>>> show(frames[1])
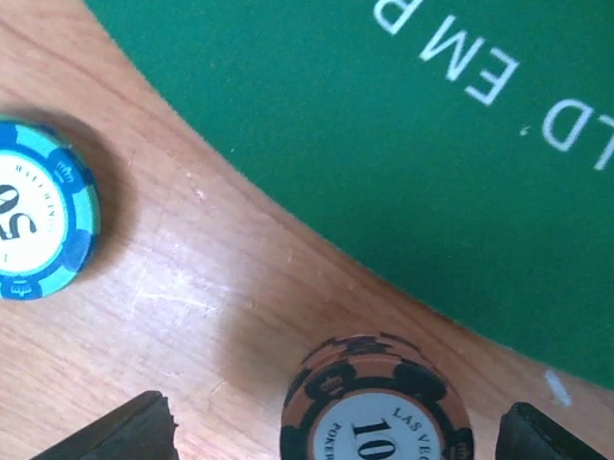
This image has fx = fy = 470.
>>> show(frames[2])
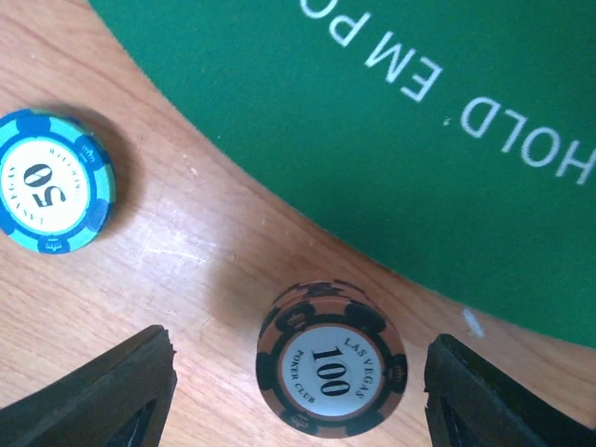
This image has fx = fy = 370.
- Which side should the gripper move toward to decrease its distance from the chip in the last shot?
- left
